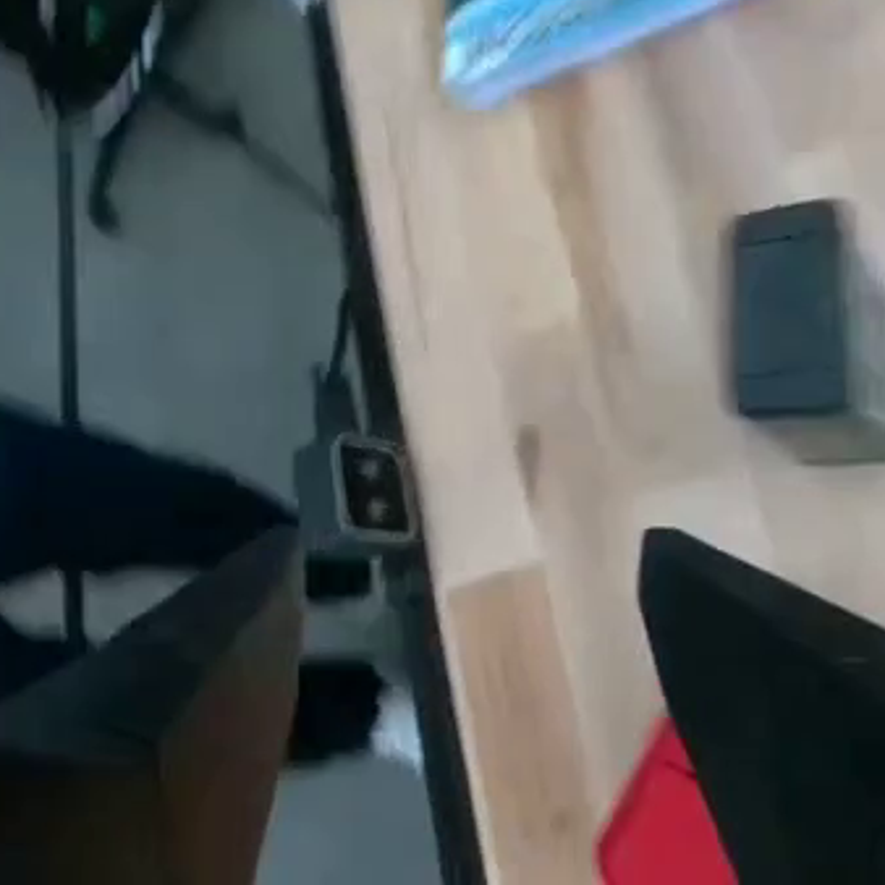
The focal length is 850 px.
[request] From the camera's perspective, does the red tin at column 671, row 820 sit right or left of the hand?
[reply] right
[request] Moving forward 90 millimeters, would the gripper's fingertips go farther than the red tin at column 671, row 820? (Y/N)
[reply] Y
